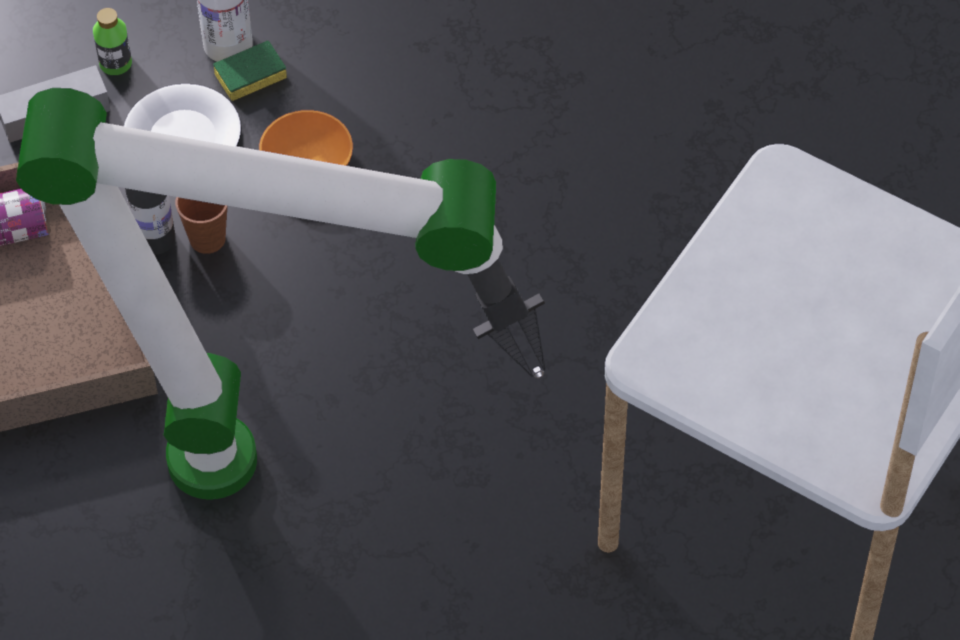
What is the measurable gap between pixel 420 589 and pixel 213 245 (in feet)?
2.088

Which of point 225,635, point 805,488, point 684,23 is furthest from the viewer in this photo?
point 684,23

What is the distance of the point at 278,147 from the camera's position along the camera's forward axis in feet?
13.903

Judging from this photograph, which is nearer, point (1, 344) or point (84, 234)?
point (84, 234)

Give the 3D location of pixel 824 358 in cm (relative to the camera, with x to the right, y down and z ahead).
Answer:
(42.5, 4.8, 349.3)

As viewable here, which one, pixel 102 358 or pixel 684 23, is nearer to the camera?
pixel 102 358

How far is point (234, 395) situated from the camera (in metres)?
3.811

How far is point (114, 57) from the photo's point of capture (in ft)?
14.100

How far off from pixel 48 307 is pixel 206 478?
395mm

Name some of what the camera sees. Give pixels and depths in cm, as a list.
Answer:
- cup [203, 223]: 406.6 cm

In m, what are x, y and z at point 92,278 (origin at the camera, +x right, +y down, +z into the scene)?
(-0.564, -0.060, 4.122)

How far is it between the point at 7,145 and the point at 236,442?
66.1 centimetres

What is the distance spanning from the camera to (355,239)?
4.160m

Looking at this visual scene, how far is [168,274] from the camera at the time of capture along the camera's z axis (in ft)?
13.544

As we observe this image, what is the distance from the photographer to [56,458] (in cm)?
395.8

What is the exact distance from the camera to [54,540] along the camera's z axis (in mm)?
3886

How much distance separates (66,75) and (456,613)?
1.070m

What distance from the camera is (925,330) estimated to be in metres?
3.514
